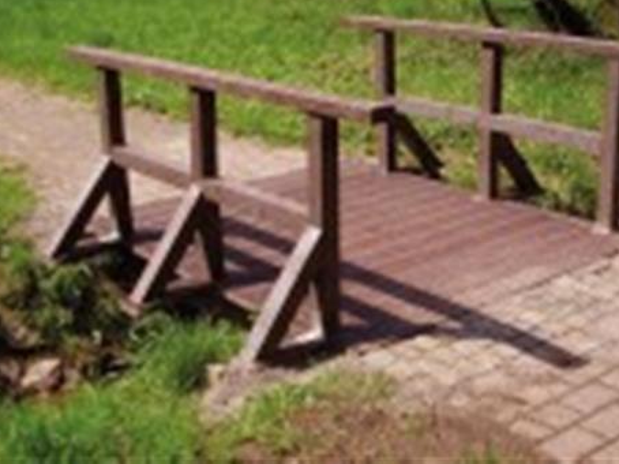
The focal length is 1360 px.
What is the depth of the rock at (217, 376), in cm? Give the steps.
Endpoints: (213, 363), (213, 386)
Actual span ~ 10.2 cm
Apparent span = 386 - 363 = 23 px
Distance = focal length * actual span / apparent span = 1360 * 10.2 / 23 = 603.1 cm
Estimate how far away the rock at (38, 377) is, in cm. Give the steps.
Endpoints: (21, 376), (63, 376)
Actual span ~ 20.4 cm
Apparent span = 63 - 21 = 42 px
Distance = focal length * actual span / apparent span = 1360 * 20.4 / 42 = 660.6 cm
